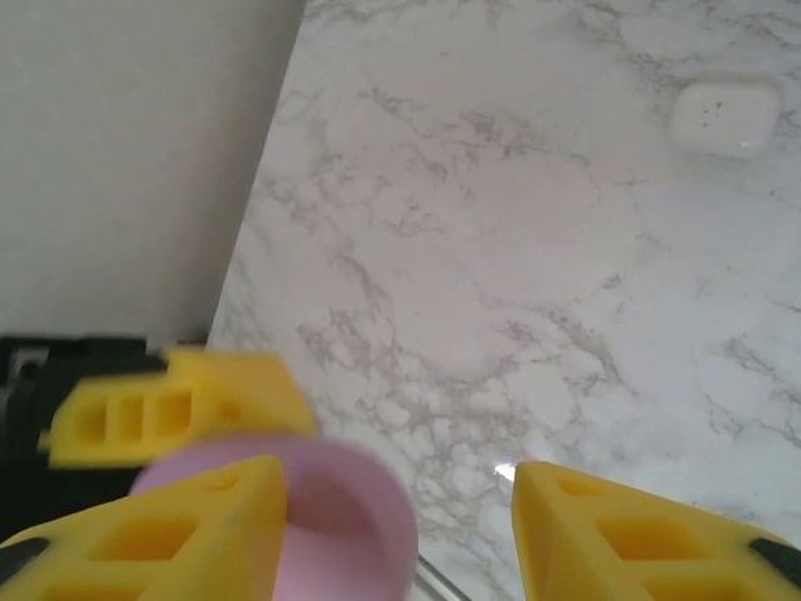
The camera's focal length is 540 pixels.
<question>to reach the white case at (724,113) the gripper should move how much each direction in its frame
[cm] Reply in plain English.</question>
<answer>20.0 centimeters to the right, 1.8 centimeters up and 27.5 centimeters forward to get there.</answer>
